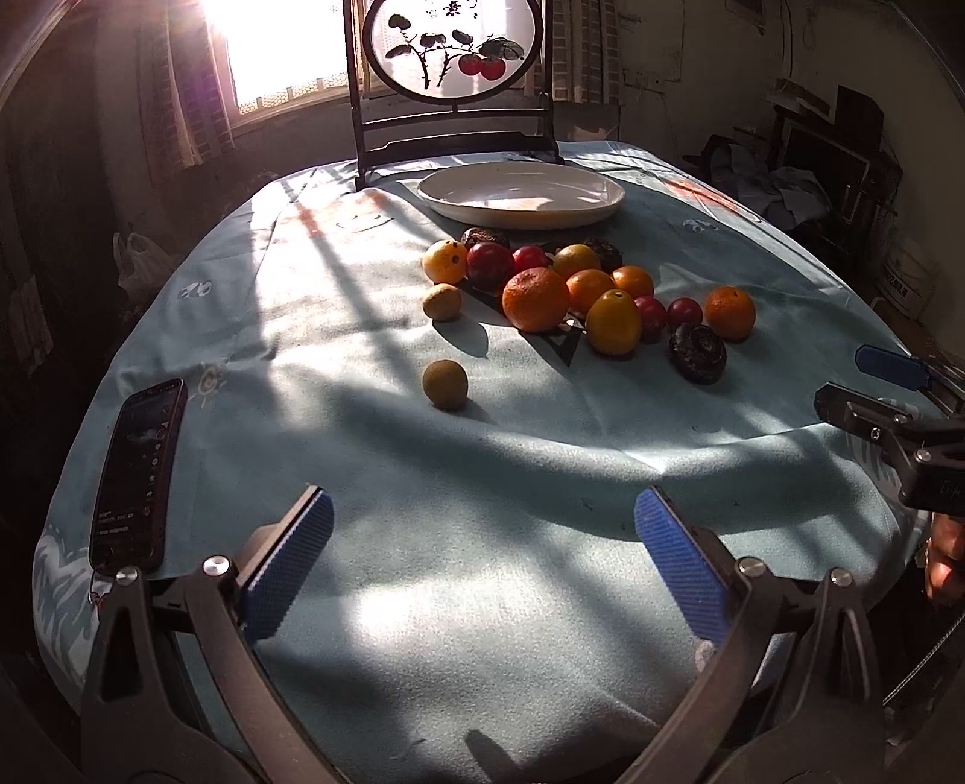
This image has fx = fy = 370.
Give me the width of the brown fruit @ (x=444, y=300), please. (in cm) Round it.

Approx. 3 cm

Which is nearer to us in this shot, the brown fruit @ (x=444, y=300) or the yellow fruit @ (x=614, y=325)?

The yellow fruit

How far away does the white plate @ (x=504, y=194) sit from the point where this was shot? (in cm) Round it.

Approx. 45 cm

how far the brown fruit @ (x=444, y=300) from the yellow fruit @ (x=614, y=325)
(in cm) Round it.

Approx. 12 cm

